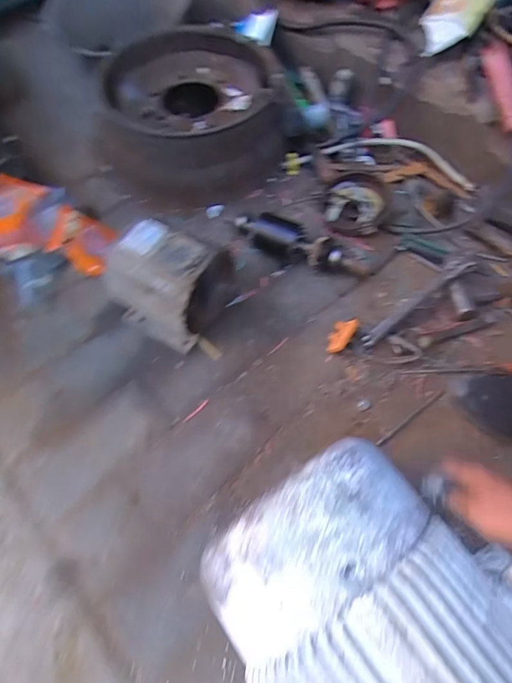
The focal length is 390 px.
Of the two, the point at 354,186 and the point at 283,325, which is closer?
the point at 283,325

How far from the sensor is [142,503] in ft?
2.007

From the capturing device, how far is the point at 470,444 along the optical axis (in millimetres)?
634

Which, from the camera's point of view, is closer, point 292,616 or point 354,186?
point 292,616

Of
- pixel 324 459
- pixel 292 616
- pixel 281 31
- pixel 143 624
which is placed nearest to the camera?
pixel 292 616

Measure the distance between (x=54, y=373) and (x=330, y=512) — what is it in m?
0.575

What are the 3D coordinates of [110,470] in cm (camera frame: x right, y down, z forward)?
(-23.7, 21.0, 63.1)

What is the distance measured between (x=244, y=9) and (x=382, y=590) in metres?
1.479

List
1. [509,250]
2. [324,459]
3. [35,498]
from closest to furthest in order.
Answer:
[324,459], [35,498], [509,250]

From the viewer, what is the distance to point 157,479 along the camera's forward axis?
24.55 inches

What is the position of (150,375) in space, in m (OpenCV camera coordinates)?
(-0.193, 0.062, 0.707)

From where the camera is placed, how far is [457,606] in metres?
0.333

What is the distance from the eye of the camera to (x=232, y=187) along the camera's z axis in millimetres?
901

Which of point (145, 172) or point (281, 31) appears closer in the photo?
point (145, 172)

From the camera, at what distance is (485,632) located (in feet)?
1.071

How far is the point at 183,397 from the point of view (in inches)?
26.90

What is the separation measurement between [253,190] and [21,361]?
618mm

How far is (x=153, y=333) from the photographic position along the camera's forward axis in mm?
730

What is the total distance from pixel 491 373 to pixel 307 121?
0.672 m

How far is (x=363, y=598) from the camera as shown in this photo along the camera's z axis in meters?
0.323

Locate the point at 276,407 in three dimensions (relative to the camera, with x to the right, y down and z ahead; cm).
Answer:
(3.6, 11.4, 67.1)

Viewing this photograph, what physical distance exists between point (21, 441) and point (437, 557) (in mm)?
648

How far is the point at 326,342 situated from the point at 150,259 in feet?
1.124
